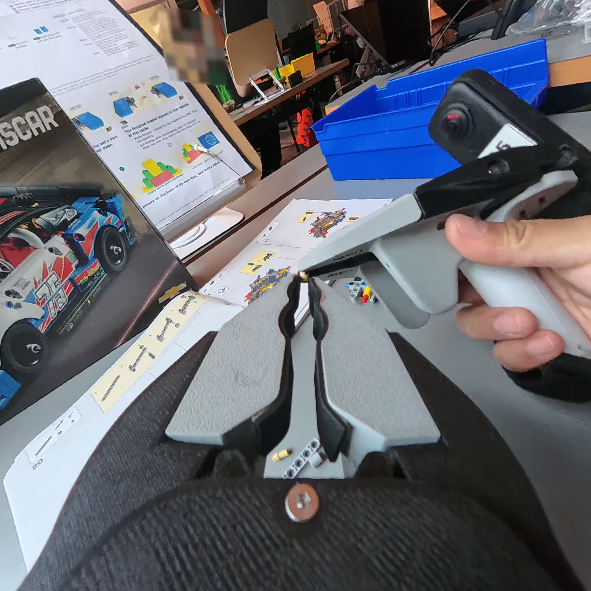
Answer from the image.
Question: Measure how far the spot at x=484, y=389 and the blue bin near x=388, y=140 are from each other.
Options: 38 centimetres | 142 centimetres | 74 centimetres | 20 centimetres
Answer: 38 centimetres

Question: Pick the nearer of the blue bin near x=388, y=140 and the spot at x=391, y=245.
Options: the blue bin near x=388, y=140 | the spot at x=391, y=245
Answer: the spot at x=391, y=245

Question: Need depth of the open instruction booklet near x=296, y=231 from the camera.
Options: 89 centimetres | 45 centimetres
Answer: 45 centimetres

